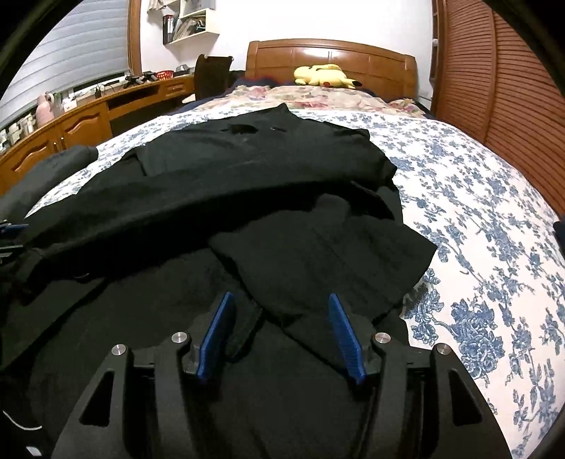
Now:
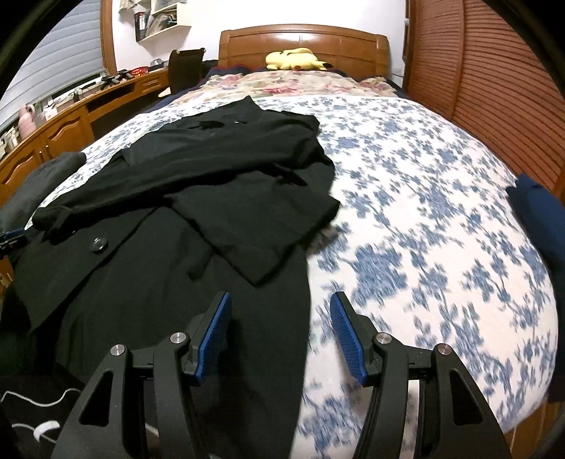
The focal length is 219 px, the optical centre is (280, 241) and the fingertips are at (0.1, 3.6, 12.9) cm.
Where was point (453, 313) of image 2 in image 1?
[539, 373]
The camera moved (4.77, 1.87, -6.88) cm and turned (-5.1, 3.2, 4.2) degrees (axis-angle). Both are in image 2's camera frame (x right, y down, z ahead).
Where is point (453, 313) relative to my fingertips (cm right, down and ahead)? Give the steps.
In image 1: (539, 373)
Lens distortion: too large to triangulate
Depth ≈ 13.6 cm
Right of the camera ≈ 14.8 cm
Down from the camera ≈ 6.1 cm
From the fingertips = (right, down, depth) − fingertips = (14.8, 6.1, 13.6) − (0.1, 3.6, 12.9) = (14.7, 2.5, 0.7) cm
Would the fingertips close on that exact spot? no
